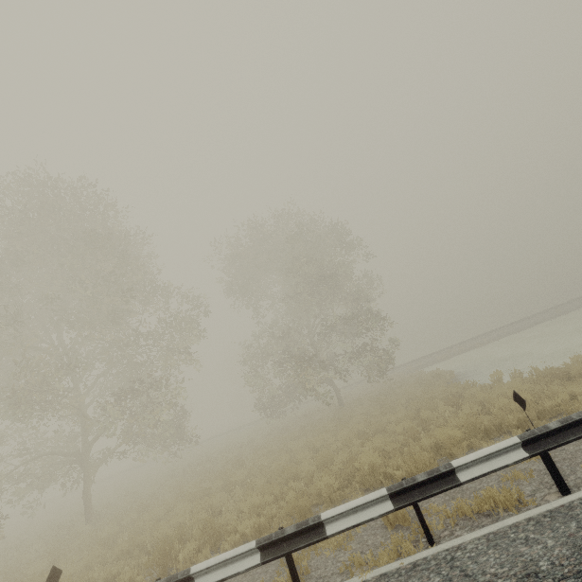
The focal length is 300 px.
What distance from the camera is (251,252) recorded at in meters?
25.0

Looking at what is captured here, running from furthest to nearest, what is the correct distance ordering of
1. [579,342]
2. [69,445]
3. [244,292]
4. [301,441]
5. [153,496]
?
[244,292] > [69,445] > [579,342] > [153,496] > [301,441]

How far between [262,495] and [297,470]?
133 cm

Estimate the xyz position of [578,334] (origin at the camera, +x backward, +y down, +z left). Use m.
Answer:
(-19.18, 2.75, -18.27)

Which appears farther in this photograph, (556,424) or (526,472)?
(526,472)

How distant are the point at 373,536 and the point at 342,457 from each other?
4.13 meters

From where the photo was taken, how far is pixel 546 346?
1873 centimetres

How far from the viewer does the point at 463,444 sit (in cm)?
656

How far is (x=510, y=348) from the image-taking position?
24.4 metres

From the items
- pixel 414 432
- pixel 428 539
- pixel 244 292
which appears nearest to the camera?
pixel 428 539

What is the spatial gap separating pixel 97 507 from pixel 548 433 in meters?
23.7

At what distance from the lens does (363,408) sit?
1816 cm

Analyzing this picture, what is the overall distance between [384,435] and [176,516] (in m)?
6.90

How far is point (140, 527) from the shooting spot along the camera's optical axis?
1035cm

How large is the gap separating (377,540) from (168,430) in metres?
16.6

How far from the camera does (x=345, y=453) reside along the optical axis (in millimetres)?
9481

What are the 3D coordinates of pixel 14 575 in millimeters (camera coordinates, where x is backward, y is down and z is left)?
(-10295, 9531, 9254)

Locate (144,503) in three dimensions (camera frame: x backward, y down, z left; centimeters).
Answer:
(-1319, 917, 632)

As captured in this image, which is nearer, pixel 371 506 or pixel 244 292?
pixel 371 506

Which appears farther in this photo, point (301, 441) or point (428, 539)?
point (301, 441)

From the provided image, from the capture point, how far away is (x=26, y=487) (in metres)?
15.7

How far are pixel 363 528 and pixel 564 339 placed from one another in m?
21.2

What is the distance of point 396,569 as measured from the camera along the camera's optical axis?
391cm
